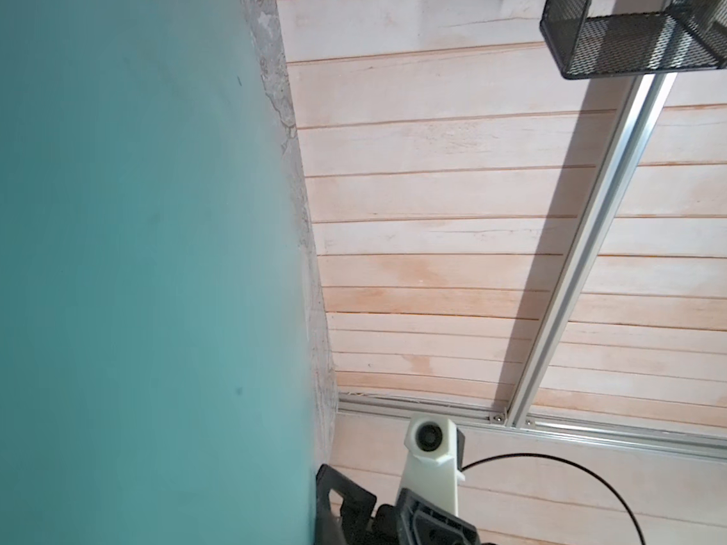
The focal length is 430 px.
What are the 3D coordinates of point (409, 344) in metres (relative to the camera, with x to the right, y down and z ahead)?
(0.083, 0.135, 0.860)

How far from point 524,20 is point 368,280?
1.317 feet

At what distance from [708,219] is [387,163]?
1.351 ft

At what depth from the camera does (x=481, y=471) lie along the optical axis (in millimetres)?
915

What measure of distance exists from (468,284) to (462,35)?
365 mm

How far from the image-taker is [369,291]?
0.77 meters

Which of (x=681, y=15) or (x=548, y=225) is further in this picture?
(x=548, y=225)

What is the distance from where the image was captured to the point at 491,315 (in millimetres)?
789

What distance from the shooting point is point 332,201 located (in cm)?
63.9

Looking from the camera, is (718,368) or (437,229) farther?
(718,368)

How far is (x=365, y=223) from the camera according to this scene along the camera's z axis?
668 mm

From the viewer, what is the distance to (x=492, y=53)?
50.3 centimetres

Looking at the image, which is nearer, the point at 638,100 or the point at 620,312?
the point at 638,100

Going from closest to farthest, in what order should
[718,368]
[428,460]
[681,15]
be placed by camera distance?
1. [428,460]
2. [681,15]
3. [718,368]

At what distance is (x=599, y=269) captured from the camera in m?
0.68

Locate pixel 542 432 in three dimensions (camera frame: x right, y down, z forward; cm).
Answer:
(36.6, 31.5, 94.2)

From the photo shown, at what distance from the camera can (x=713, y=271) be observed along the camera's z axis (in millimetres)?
668

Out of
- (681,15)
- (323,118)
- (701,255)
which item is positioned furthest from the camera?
(701,255)

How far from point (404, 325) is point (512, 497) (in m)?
0.39

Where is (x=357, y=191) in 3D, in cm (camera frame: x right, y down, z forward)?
(-1.3, -10.7, 62.8)

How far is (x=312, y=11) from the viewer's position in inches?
18.67

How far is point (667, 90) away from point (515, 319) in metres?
0.41

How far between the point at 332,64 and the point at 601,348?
63.5 centimetres
